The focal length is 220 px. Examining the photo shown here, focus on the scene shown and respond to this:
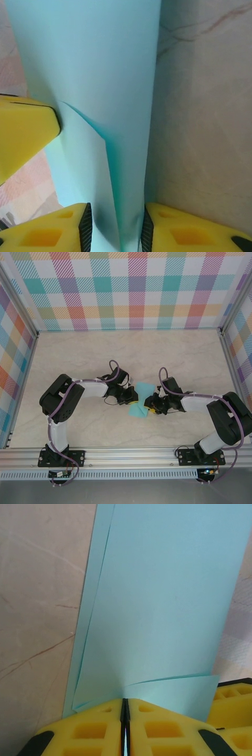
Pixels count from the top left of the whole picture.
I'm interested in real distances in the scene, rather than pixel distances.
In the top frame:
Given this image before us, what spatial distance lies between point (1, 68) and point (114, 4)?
0.11 metres

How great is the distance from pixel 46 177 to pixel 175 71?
0.14 metres

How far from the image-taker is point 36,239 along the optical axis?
0.07 meters

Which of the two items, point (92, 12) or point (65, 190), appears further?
point (65, 190)

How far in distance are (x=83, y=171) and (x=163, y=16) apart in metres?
0.08

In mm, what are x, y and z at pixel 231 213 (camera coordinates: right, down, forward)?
(33, 27, 70)

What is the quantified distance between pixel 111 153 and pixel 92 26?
46mm

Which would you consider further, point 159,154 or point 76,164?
point 76,164

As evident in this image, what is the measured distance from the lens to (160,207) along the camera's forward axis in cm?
8.2

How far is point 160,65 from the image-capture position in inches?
2.61

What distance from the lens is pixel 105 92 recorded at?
0.262ft

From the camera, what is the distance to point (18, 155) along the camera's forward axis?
95 millimetres

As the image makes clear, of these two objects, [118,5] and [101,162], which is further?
[101,162]

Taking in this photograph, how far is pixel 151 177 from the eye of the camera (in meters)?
0.09

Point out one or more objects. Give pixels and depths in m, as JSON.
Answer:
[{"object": "paper", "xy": [98, 61], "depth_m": 0.077}]

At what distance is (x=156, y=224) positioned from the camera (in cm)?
6.9

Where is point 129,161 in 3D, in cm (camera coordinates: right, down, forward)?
(0.1, 1.3, 8.3)

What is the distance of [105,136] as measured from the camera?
87mm
